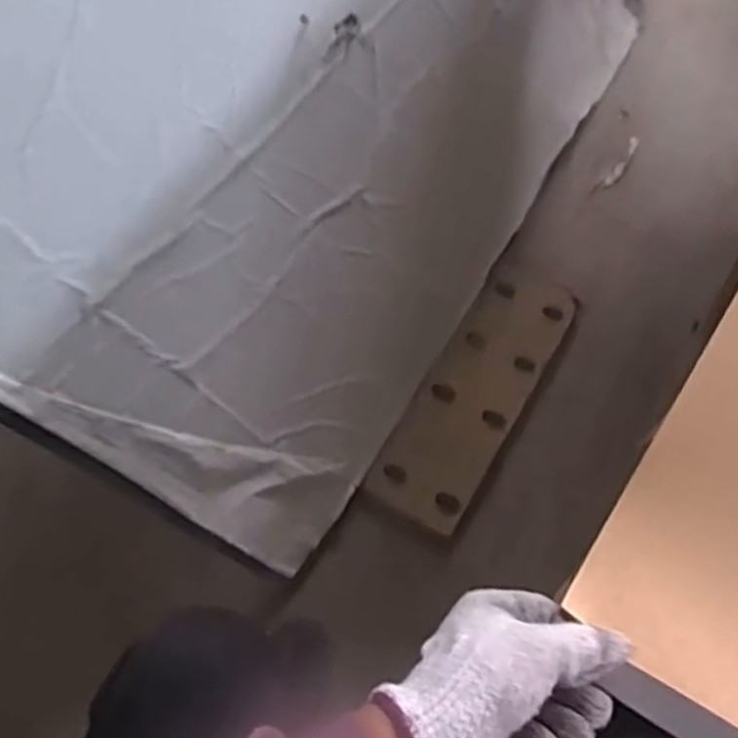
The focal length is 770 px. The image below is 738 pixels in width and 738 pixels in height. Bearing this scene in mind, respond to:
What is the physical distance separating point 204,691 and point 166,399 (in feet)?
1.388

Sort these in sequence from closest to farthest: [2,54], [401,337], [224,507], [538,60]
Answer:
[2,54]
[224,507]
[401,337]
[538,60]

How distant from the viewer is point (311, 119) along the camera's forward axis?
0.943 m

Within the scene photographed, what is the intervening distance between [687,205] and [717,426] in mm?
513

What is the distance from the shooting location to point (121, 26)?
32.96 inches

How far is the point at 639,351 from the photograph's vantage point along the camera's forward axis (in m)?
0.985

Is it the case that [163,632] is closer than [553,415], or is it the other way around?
[163,632]

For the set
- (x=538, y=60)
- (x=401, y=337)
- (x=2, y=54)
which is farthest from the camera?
(x=538, y=60)

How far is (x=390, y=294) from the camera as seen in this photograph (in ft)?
3.232

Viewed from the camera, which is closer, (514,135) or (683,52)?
(514,135)

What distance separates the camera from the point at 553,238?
106.4 cm

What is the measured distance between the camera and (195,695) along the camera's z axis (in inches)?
19.74

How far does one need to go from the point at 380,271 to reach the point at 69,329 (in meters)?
0.360

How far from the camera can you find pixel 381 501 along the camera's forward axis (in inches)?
37.34

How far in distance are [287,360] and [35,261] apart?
27.5cm

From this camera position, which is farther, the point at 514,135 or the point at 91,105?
the point at 514,135

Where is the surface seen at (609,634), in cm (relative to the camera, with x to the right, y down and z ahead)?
(13.4, 14.7, 40.9)

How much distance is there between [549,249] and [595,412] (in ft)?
0.795

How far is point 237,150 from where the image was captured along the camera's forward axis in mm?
903

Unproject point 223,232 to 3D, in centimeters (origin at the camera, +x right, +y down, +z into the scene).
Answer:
(-15.6, -15.1, 90.1)

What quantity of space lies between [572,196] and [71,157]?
0.643 m

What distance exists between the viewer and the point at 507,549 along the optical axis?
92.3 centimetres

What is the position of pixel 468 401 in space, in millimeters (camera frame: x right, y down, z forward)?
(132, 43, 984)
